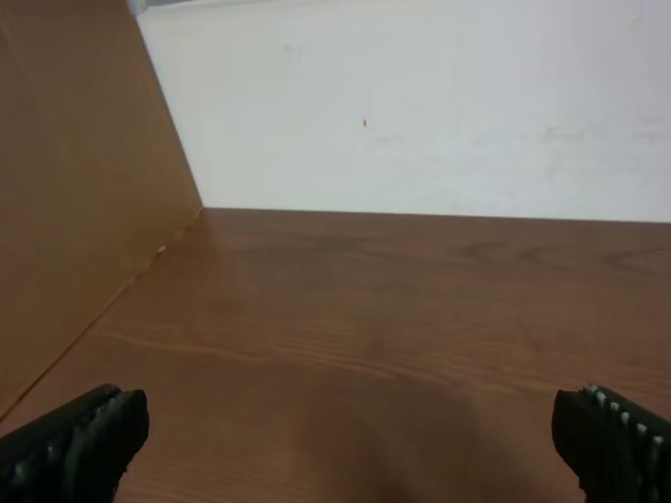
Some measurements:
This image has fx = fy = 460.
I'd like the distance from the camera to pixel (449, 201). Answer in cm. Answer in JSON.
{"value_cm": 76.2}
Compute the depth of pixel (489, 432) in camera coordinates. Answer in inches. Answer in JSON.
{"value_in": 17.8}
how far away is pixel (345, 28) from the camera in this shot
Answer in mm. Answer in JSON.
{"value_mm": 642}
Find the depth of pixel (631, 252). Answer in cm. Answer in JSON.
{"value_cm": 63.4}
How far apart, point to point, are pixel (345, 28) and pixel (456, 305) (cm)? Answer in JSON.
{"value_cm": 41.8}
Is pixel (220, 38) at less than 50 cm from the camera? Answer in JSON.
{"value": false}
